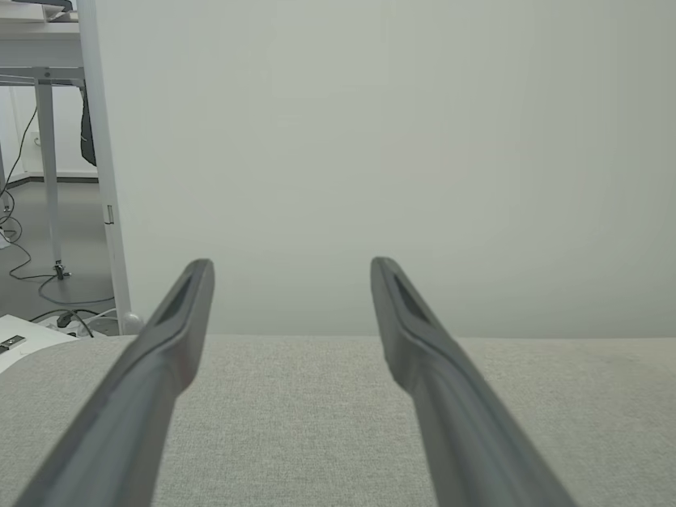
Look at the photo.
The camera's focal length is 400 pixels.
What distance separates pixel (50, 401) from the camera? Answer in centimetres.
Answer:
32.2
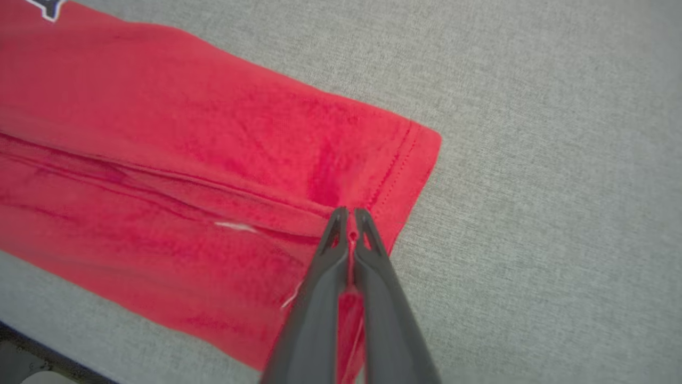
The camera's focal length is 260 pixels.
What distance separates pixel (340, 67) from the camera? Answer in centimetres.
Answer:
14.7
